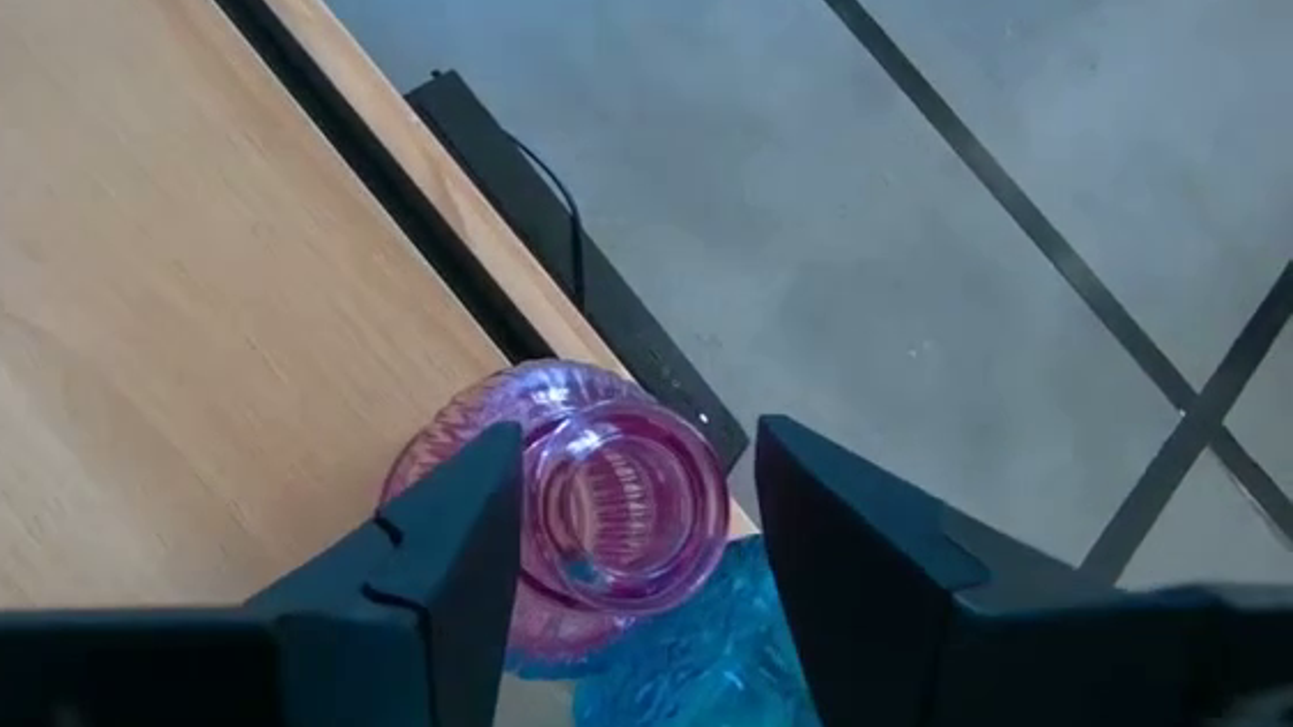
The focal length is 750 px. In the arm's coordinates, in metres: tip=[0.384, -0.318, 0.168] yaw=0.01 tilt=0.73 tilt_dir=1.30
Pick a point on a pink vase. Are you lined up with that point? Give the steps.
Pink vase: at (562, 511)
Spot straight below the gripper: (627, 457)
Offset right in the image: about -0.009 m
Offset up in the image: about -0.008 m
Image right, in the arm's axes = (cos(yaw), sin(yaw)) = (cos(0.01), sin(0.01)) = (1.000, 0.010)
Image up, in the arm's axes = (-sin(yaw), cos(yaw)) = (-0.010, 1.000)
Move = offset right * image right + offset up * image up = -0.009 * (1.000, 0.010) + (-0.008) * (-0.010, 1.000) = (-0.009, -0.008) m
Target = tip + move = (0.384, -0.318) + (-0.009, -0.008) = (0.375, -0.326) m
Distance to move = sqrt((-0.009)^2 + (-0.008)^2) = 0.012 m
Lined up (within 0.02 m)? 0.012 < 0.02, so yes
